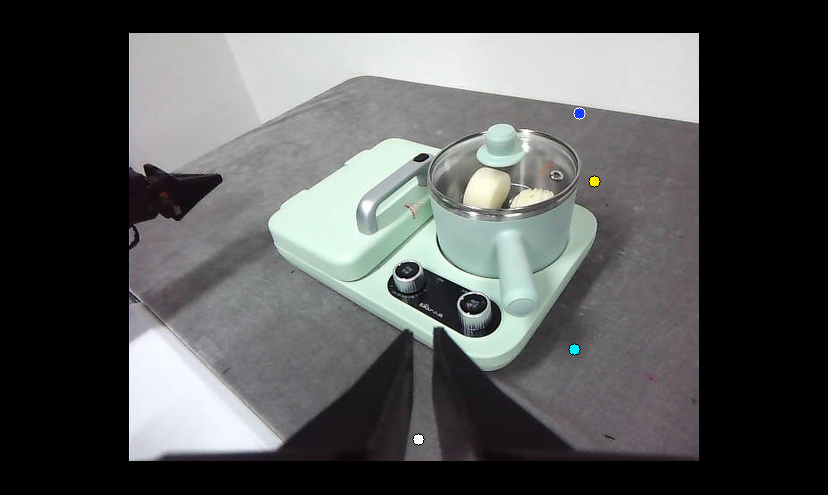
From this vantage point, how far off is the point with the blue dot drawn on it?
approx. 78.6 centimetres

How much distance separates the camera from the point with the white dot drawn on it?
approx. 37.3 centimetres

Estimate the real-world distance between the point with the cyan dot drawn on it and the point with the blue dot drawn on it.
approx. 54.0 centimetres

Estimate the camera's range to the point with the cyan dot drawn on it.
approx. 41.6 centimetres

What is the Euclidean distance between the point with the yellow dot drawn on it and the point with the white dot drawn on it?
approx. 45.9 centimetres

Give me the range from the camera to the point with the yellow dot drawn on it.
approx. 62.0 centimetres

